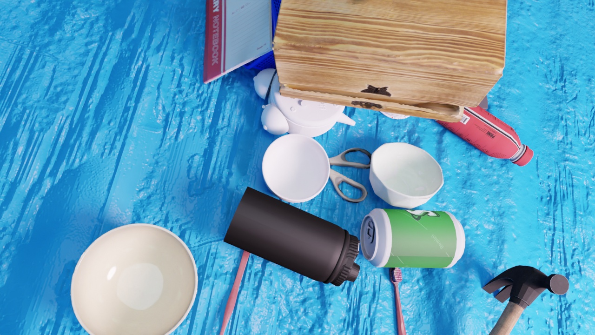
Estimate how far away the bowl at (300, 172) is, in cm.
66.5
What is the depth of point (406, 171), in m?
0.657
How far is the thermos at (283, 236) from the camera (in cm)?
61.8
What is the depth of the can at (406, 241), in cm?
65.3
